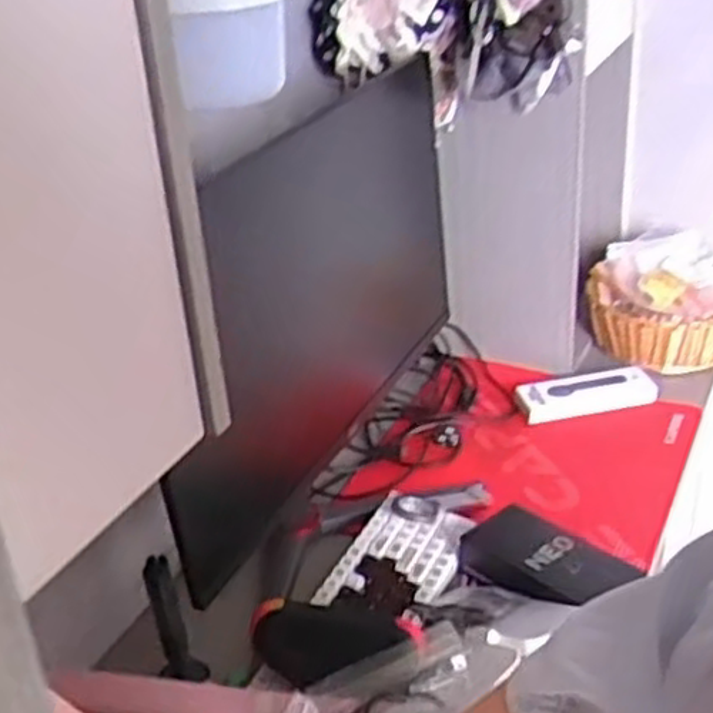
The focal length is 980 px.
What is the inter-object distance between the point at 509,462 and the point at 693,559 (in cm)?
90.1

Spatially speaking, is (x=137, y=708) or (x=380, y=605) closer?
(x=137, y=708)

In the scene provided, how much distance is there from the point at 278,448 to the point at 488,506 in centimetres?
49.5

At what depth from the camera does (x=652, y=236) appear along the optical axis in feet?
4.785

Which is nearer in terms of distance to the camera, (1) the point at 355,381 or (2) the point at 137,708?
(2) the point at 137,708

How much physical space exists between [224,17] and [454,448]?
2.888 feet

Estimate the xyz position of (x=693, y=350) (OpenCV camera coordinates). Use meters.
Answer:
(0.467, -0.009, 1.379)

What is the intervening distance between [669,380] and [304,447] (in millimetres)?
574

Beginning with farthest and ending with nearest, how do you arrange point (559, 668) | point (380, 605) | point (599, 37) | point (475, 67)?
point (599, 37)
point (475, 67)
point (380, 605)
point (559, 668)

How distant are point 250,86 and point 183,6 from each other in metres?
0.076

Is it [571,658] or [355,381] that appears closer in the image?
[571,658]

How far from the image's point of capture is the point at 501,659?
906 millimetres

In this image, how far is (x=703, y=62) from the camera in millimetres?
1332

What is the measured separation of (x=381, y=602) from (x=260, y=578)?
0.171 m

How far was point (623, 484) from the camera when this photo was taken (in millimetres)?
1223

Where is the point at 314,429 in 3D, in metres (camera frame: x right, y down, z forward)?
(-0.068, 0.119, 1.587)

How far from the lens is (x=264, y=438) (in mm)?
1556

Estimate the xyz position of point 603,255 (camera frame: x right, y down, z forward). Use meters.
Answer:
(0.369, -0.150, 1.484)

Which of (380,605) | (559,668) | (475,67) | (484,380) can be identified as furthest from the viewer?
(484,380)

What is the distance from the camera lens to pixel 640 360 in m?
1.406

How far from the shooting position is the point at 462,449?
130.8cm

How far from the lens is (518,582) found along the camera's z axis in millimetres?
1018

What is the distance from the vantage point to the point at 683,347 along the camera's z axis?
137.7 cm
